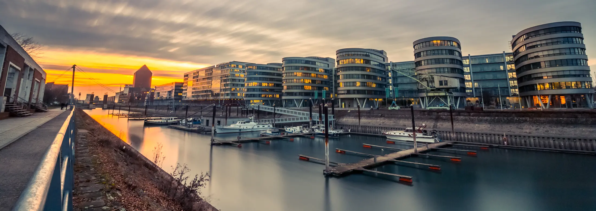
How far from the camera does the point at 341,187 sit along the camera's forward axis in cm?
2255

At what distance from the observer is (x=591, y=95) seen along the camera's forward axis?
55.9 meters

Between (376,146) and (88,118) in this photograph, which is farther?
(88,118)

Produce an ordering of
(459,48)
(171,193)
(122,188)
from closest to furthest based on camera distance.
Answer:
(122,188) → (171,193) → (459,48)

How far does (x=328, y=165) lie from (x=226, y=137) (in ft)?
120

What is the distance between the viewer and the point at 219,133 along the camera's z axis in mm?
62781

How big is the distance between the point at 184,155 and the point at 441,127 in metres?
50.6

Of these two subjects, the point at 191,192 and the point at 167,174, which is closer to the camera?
the point at 191,192

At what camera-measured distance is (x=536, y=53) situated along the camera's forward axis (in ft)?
192

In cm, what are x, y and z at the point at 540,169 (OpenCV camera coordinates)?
(2892, 768, 2778)

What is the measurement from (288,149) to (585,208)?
3408 cm

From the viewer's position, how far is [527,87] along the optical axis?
6272 cm

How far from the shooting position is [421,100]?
71.4 m

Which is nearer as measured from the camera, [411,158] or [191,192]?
[191,192]

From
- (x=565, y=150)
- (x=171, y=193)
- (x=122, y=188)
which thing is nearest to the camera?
(x=122, y=188)

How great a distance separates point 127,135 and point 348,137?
52158mm

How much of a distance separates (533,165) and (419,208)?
2266 centimetres

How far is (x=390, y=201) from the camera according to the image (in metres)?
20.0

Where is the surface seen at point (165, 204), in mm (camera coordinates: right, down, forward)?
(-7389, 5525, 13023)

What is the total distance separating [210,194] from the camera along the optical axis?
2094 cm

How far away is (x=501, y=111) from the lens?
147 feet

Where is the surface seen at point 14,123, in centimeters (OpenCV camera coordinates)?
(-1812, 115, 1487)

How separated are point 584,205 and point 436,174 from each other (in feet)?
34.6
